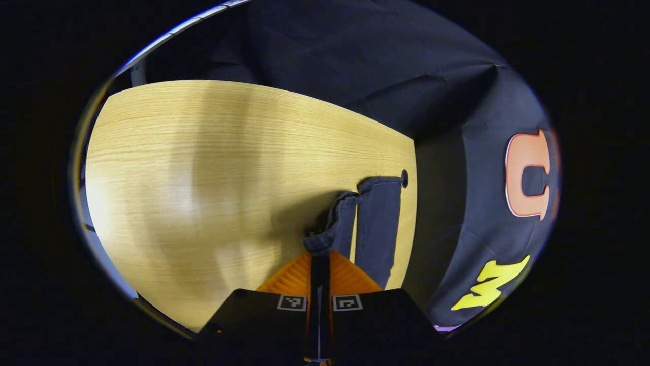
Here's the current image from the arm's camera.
(1) What is the distance between the camera and the jeans at (378, 223)? In cm, please. Return JSON.
Solution: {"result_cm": 32.6}
(2) Given the surface at (258, 88) and the worktop at (203, 178), return the one farther from the camera. Return JSON.
Solution: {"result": "surface at (258, 88)"}
(3) Determine whether the surface at (269, 112) or the surface at (426, 84) is closer to the camera. Return JSON.
Solution: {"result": "surface at (269, 112)"}
(4) how far behind the surface at (190, 154), depth-wise, is the surface at (252, 170)? In cm, please. Return JSON.
Solution: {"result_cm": 4.8}
(5) Could you tell me how far apart the worktop at (203, 178) and the jeans at (378, 223) really are? In cm, please. Return JSON.
Solution: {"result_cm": 32.4}
(6) what is distance of the surface at (422, 97) to the camera
In cm, please. Return JSON.
Solution: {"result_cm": 40.7}
(7) the camera and the surface at (437, 120) more than 20 cm apart? Return JSON.
Solution: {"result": true}
(8) For the log: distance between the surface at (190, 154) and the surface at (422, 97)? In cm, please. Return JSON.
Solution: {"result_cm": 63.8}
